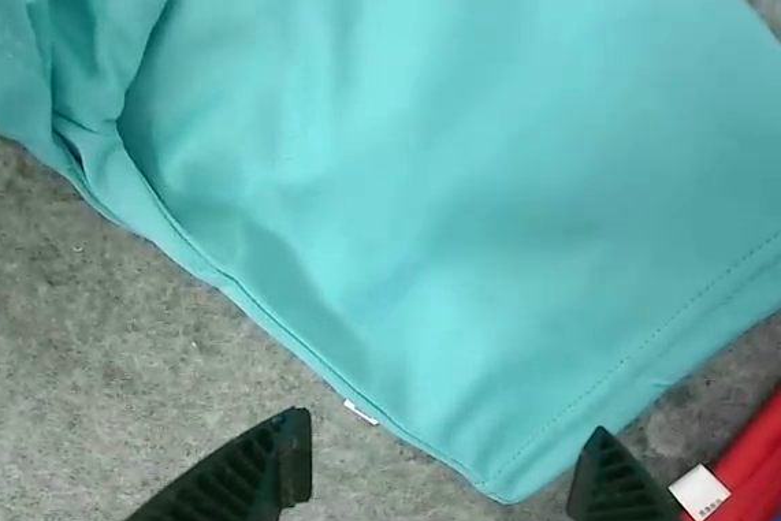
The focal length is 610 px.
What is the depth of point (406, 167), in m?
0.168
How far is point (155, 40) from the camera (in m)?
0.155
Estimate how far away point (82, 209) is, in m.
0.185
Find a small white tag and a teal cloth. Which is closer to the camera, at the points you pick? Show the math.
Small white tag: pixel (696, 491), depth ≈ 21.4 cm
Teal cloth: pixel (499, 211), depth ≈ 17.4 cm
Comparison: 17.4 < 21.4
Answer: teal cloth
